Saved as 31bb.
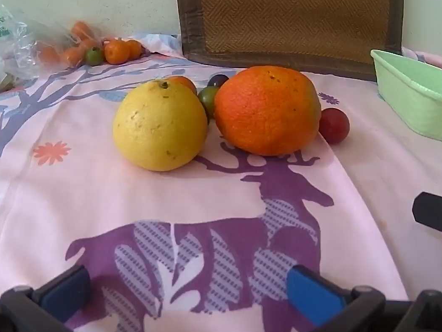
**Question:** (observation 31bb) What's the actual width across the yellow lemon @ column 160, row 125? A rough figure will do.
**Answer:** roughly 63 millimeters

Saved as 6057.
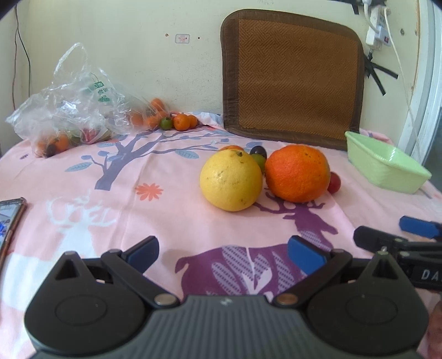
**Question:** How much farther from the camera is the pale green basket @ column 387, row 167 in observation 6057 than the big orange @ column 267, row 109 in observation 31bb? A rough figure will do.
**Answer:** 73 millimeters

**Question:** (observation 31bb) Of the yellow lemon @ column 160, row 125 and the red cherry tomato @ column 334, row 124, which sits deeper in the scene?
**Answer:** the red cherry tomato

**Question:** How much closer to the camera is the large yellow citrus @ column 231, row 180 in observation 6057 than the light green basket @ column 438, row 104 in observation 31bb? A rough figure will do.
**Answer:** 43 millimeters

